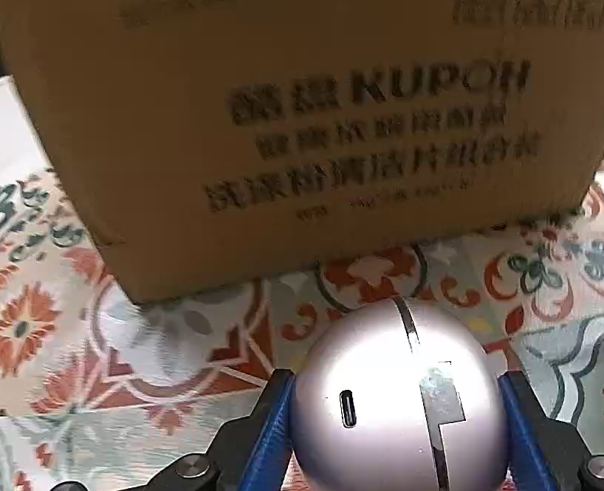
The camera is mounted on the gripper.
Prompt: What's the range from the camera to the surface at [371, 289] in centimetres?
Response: ~19.0cm

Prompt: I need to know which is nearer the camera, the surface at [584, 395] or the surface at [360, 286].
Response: The surface at [584, 395]

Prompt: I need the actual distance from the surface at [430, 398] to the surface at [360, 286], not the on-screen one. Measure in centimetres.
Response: ~10.6cm

